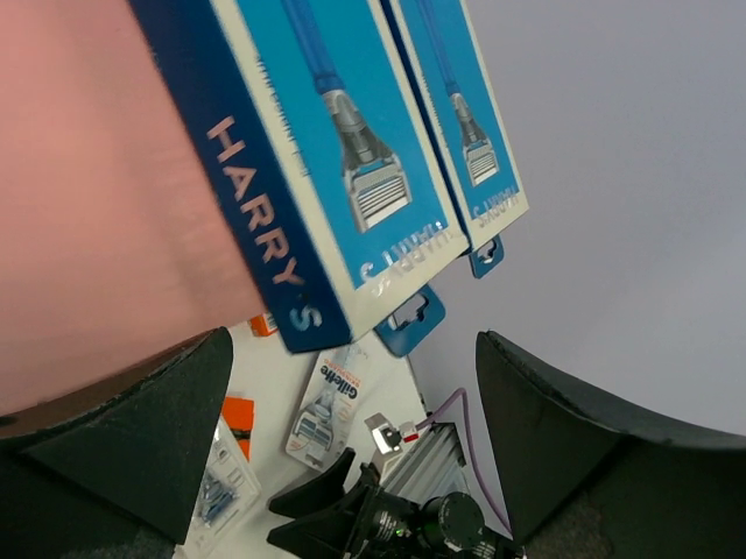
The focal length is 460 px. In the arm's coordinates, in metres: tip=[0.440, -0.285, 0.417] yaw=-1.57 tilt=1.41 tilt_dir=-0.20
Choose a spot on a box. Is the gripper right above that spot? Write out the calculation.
Box: pixel (291, 92)
Going straight down, the gripper lands at: (345, 339)
Offset right in the picture ≈ -0.038 m
Offset up in the picture ≈ 0.075 m
Picture right, in the arm's axes = (cos(yaw), sin(yaw)) = (cos(-1.57), sin(-1.57)) = (0.001, -1.000)
Picture up, in the arm's axes = (-sin(yaw), cos(yaw)) = (1.000, 0.001)
Move = offset right · picture right + offset up · picture up = -0.038 · (0.001, -1.000) + 0.075 · (1.000, 0.001) = (0.075, 0.038) m
Goal = tip + move = (0.440, -0.285) + (0.075, 0.038) = (0.515, -0.247) m
Length of the move = √(0.075² + 0.038²) = 0.084 m
Lined up (within 0.02 m)? 0.084 ≥ 0.02, so no
